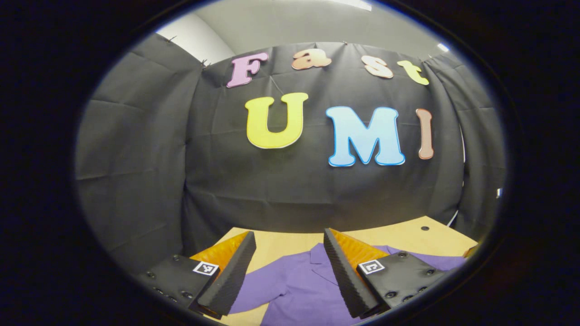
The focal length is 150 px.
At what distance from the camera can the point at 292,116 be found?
737 millimetres

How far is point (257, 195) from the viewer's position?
2.373 ft

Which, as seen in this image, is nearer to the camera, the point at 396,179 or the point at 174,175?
the point at 396,179

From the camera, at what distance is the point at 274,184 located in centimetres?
70.7

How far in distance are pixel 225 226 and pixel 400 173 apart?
3.458 feet

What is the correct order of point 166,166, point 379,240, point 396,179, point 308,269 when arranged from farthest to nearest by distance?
point 166,166
point 396,179
point 379,240
point 308,269

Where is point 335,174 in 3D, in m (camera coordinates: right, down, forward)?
(0.214, 0.047, 0.643)

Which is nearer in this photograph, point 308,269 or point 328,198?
point 308,269

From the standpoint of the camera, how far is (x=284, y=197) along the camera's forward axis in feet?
2.268

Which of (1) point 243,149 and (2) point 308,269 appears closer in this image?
(2) point 308,269

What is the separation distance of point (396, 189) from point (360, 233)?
320mm

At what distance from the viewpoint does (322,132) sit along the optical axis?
684 mm

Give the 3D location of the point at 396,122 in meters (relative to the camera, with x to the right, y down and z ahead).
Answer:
(0.575, -0.264, 0.589)

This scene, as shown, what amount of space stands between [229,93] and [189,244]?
1.315 m

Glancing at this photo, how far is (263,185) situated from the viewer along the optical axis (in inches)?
28.34

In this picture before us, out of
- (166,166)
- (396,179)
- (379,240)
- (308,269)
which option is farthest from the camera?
(166,166)

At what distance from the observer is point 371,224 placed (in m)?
0.623

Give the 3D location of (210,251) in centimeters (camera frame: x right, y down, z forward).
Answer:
(-6.6, 8.1, 8.7)

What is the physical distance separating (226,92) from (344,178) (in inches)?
39.67

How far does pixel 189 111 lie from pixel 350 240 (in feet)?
4.385

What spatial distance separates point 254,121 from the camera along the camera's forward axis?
2.552ft

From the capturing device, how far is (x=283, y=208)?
2.259 feet

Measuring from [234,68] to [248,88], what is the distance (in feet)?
1.254
